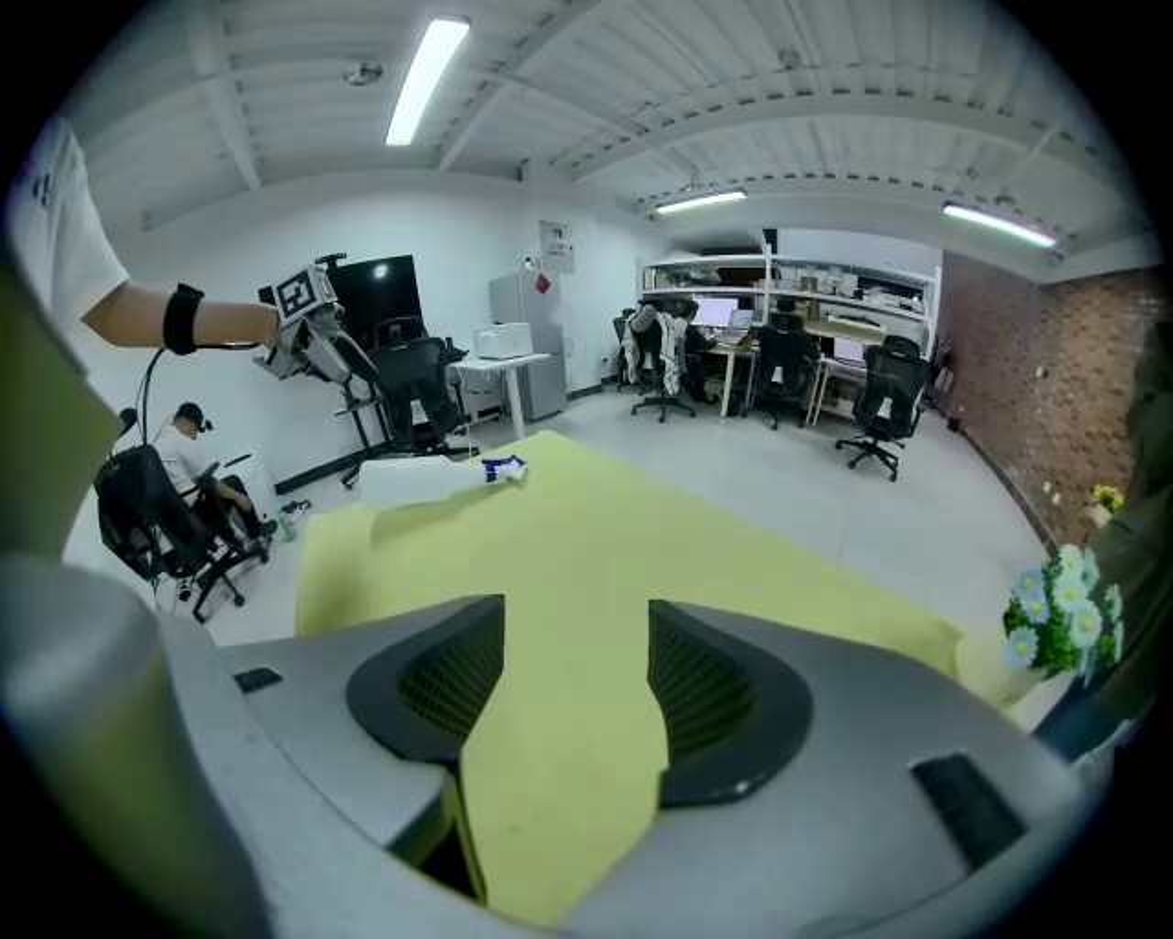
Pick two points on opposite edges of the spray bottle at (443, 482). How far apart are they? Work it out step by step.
Physical span ≈ 7.5 cm
Edges: (441, 455), (445, 499)
Apparent span = √((445 - 441)² + (499 - 455)²) = 44 px
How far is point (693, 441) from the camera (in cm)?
228.5
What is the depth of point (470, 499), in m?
0.470
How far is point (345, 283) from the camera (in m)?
1.458
